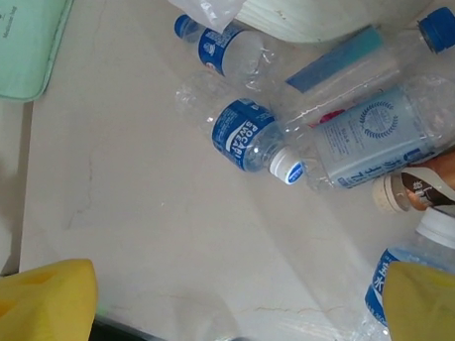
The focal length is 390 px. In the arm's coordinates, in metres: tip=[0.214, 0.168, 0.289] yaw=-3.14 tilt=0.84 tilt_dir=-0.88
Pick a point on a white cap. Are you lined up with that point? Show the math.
White cap: at (440, 227)
Spot straight below the gripper: (423, 227)
Gap right in the image ≈ 0.012 m
Gap up in the image ≈ 0.001 m
Image right, in the arm's axes = (cos(yaw), sin(yaw)) = (cos(-3.14), sin(-3.14)) = (-1.000, -0.002)
Image up, in the arm's axes = (-sin(yaw), cos(yaw)) = (0.002, -1.000)
Move = gap right × image right + gap up × image up = 0.012 × (-1.000, -0.002) + 0.001 × (0.002, -1.000) = (-0.012, -0.001) m
Target = tip + move = (0.214, 0.168) + (-0.012, -0.001) = (0.202, 0.167) m
Distance to move = √((-0.012)² + (-0.001)²) = 0.012 m
Lined up (within 0.02 m)? 0.012 < 0.02, so yes
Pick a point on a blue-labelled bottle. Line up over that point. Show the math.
Blue-labelled bottle: at (411, 121)
Spot straight below the gripper: (423, 227)
Gap right in the image ≈ -0.001 m
Gap up in the image ≈ 0.076 m
Image right, in the arm's axes = (cos(yaw), sin(yaw)) = (cos(-3.14), sin(-3.14)) = (-1.000, -0.002)
Image up, in the arm's axes = (-sin(yaw), cos(yaw)) = (0.002, -1.000)
Move = gap right × image right + gap up × image up = -0.001 × (-1.000, -0.002) + 0.076 × (0.002, -1.000) = (0.001, -0.076) m
Target = tip + move = (0.214, 0.168) + (0.001, -0.076) = (0.215, 0.092) m
Distance to move = √(0.001² + (-0.076)²) = 0.076 m
Lined up to begin with (within 0.02 m)? 0.076 ≥ 0.02, so no
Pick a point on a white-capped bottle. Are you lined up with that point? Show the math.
White-capped bottle: at (242, 130)
Spot straight below the gripper: (423, 227)
Gap right in the image ≈ -0.147 m
Gap up in the image ≈ 0.082 m
Image right, in the arm's axes = (cos(yaw), sin(yaw)) = (cos(-3.14), sin(-3.14)) = (-1.000, -0.002)
Image up, in the arm's axes = (-sin(yaw), cos(yaw)) = (0.002, -1.000)
Move = gap right × image right + gap up × image up = -0.147 × (-1.000, -0.002) + 0.082 × (0.002, -1.000) = (0.147, -0.082) m
Target = tip + move = (0.214, 0.168) + (0.147, -0.082) = (0.361, 0.086) m
Distance to move = √(0.147² + (-0.082)²) = 0.168 m
Lined up (within 0.02 m)? 0.168 ≥ 0.02, so no
